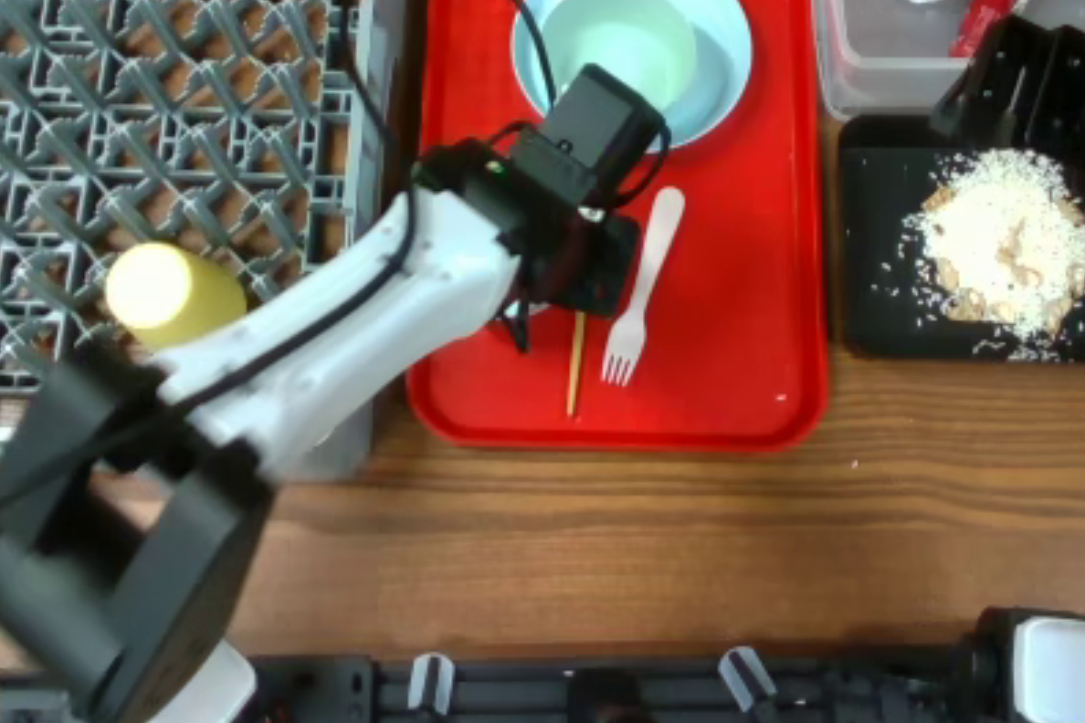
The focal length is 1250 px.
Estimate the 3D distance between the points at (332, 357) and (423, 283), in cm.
6.2
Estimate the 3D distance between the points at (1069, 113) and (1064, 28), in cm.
4.2
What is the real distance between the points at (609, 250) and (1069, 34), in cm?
28.7
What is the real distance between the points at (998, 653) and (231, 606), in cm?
45.2
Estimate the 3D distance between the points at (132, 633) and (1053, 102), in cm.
47.6
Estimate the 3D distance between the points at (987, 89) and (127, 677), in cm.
47.2
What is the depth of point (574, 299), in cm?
76.7
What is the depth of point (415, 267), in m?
0.535
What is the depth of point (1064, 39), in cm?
61.6
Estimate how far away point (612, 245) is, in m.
0.766
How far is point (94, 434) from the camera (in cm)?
43.3
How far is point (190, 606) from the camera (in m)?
0.427
